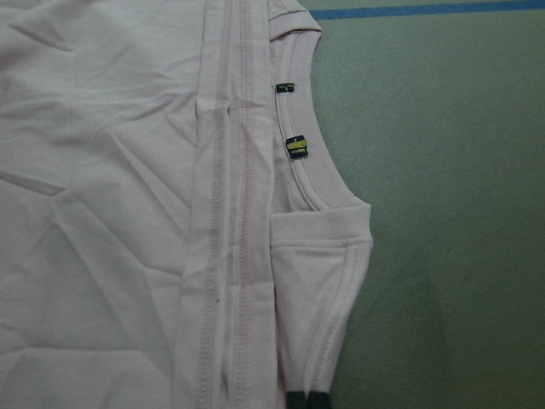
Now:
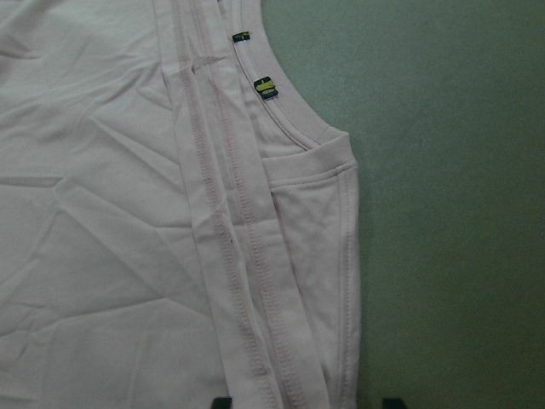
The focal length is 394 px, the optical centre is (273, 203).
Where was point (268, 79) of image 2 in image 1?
[302, 138]
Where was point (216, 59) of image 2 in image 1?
[255, 105]
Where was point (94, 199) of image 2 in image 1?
[94, 223]
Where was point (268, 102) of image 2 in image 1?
[295, 162]
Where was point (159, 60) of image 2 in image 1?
[196, 90]
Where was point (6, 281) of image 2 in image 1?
out of view
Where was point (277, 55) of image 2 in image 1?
[316, 116]
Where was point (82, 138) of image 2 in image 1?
[96, 152]
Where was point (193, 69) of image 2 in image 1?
[229, 109]
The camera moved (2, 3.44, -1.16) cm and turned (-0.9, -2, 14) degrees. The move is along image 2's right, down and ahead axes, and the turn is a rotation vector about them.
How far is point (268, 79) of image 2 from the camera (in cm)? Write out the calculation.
Same point in image 1: (302, 138)
Lens distortion: small
Corrected for the turn = (302, 138) rotated by (0.9, 2, -14) degrees = (298, 125)
Shift in y = 125 - 79 = 46 px
Pixels from centre = 125 - 203 = -78 px
Depth = (focal length * move down - pixels from centre * move ahead) / shift = (394 * 3.44 - (-78) * (-1.16)) / 46 = (1355.36 - 90.48) / 46 = 1264.88 / 46 = 27.5 cm
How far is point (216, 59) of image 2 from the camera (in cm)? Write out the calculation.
Same point in image 1: (255, 105)
Lens distortion: small
Corrected for the turn = (255, 105) rotated by (0.9, 2, -14) degrees = (245, 104)
Shift in y = 104 - 59 = 45 px
Pixels from centre = 104 - 203 = -99 px
Depth = (focal length * move down - pixels from centre * move ahead) / shift = (394 * 3.44 - (-99) * (-1.16)) / 45 = (1355.36 - 114.84) / 45 = 1240.52 / 45 = 27.6 cm
